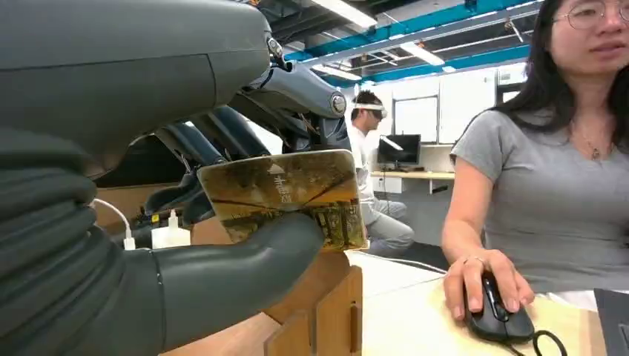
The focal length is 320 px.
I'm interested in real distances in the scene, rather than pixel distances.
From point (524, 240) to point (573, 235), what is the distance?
0.084 meters

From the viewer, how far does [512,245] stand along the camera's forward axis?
0.675 metres

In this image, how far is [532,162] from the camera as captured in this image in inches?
23.96

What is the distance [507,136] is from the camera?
627 millimetres

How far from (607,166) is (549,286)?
0.840 ft

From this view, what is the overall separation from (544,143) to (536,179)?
73 mm

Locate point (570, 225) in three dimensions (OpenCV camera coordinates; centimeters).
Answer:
(48.6, 9.0, 60.9)

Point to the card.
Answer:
(285,193)

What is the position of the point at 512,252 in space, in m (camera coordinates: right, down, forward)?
(0.413, 0.157, 0.676)

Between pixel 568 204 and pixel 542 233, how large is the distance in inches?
3.20

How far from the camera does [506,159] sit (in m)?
0.632

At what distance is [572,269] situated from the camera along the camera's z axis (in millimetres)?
624

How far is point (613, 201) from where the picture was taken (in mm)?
567

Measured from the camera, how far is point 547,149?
0.604m

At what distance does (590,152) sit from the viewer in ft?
1.912
